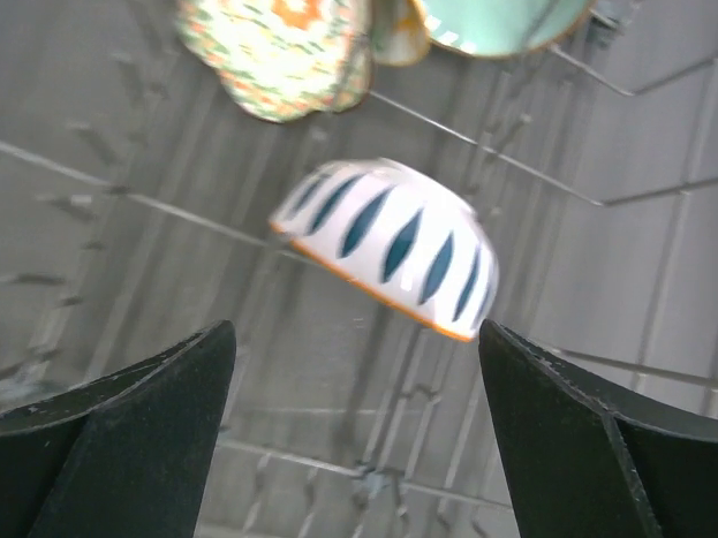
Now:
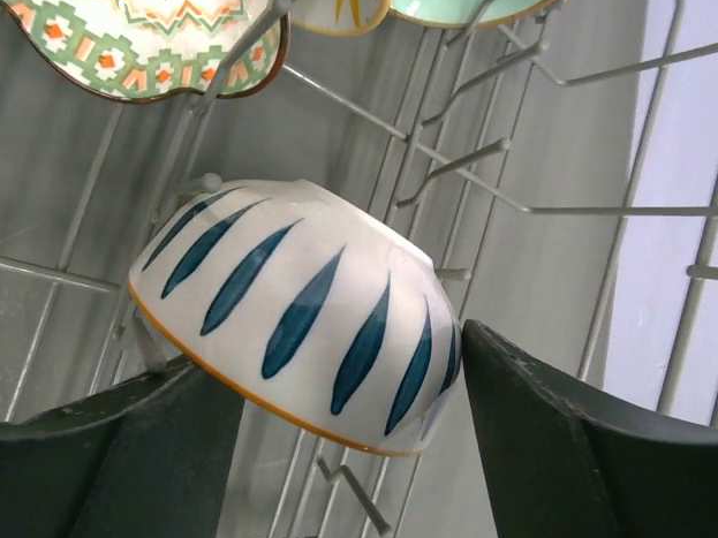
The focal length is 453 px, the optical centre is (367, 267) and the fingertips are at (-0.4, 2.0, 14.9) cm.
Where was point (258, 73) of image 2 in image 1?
[358, 95]
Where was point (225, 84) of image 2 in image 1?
[338, 105]
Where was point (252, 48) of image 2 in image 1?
[351, 79]
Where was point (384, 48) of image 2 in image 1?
[463, 84]
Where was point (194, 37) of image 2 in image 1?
[319, 81]
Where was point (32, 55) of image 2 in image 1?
[229, 103]
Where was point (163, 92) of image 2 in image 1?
[302, 116]
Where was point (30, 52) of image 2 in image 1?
[229, 104]
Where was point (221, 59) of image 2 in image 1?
[334, 90]
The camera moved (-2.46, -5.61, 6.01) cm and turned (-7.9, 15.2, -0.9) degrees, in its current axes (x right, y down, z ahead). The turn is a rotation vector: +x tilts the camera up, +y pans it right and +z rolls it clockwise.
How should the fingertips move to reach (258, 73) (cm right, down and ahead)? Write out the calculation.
Match in image 1: (358, 95)
Lens distortion: small
Corrected for the turn = (358, 95) rotated by (7.9, -15.2, 0.9) degrees = (233, 8)
Shift in y = 8 − 73 = -65 px
Pixels from centre = 8 − 267 = -259 px
Depth = (focal length × move down − pixels from centre × move ahead) ÷ shift = (453 × (-5.61) − (-259) × 6.01) ÷ (-65) = (-2541.33 − (-1556.59)) ÷ (-65) = -984.74 ÷ (-65) = 15.1 cm
Right of the camera = (x − centre x) × depth ÷ focal length = (258 − 367) × 15.1 ÷ 453 = -3.6 cm
Down from the camera = (y − centre y) × depth ÷ focal length = (73 − 267) × 15.1 ÷ 453 = -6.5 cm
Offset = (right, down, depth) − fingertips = (-3.6, -6.5, 15.1) − (-0.4, 2.0, 14.9) = (-3.2, -8.5, 0.2) cm
Between the fingers? no
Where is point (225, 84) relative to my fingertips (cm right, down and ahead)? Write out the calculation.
Match in image 1: (338, 105)
Lens distortion: small
Corrected for the turn = (338, 105) rotated by (7.9, -15.2, 0.9) degrees = (209, 17)
Shift in y = 17 − 84 = -67 px
Pixels from centre = 17 − 267 = -250 px
Depth = (focal length × move down − pixels from centre × move ahead) ÷ shift = (453 × (-5.61) − (-250) × 6.01) ÷ (-67) = (-2541.33 − (-1502.5)) ÷ (-67) = -1038.83 ÷ (-67) = 15.5 cm
Right of the camera = (x − centre x) × depth ÷ focal length = (225 − 367) × 15.5 ÷ 453 = -4.9 cm
Down from the camera = (y − centre y) × depth ÷ focal length = (84 − 267) × 15.5 ÷ 453 = -6.3 cm
Offset = (right, down, depth) − fingertips = (-4.9, -6.3, 15.5) − (-0.4, 2.0, 14.9) = (-4.5, -8.3, 0.6) cm
Between the fingers? no
